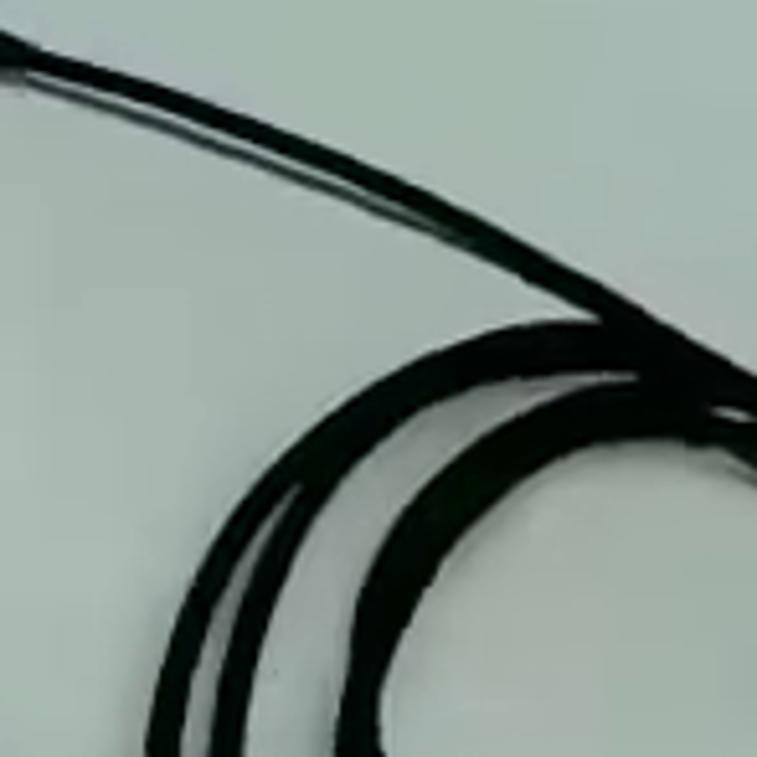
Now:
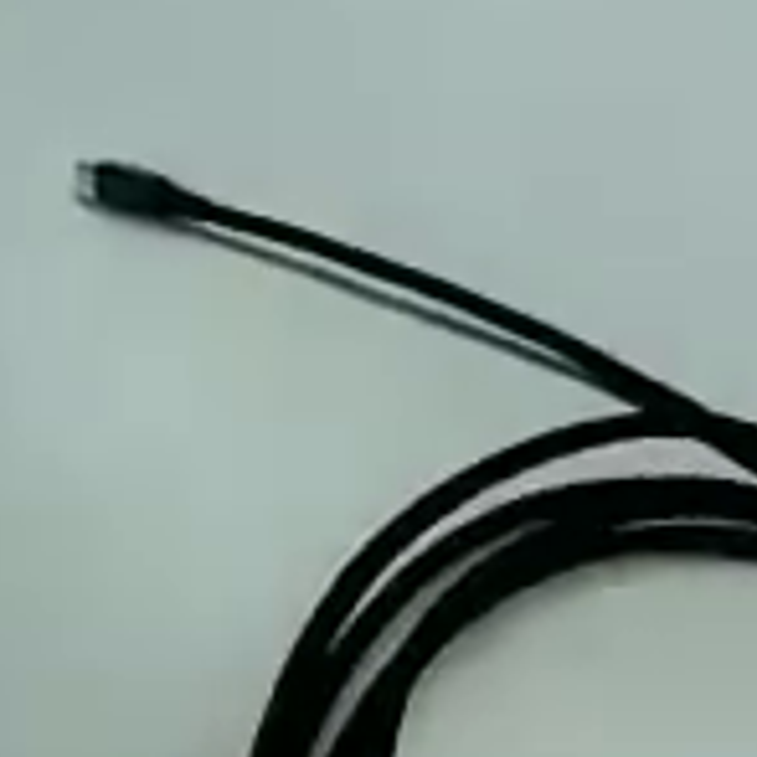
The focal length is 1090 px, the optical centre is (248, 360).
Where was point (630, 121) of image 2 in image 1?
out of view
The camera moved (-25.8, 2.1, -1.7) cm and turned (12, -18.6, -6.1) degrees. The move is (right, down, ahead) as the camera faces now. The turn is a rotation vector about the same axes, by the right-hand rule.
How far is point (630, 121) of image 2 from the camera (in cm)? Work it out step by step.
Same point in image 1: out of view, so can't triangulate
Depth ≈ 29.2 cm
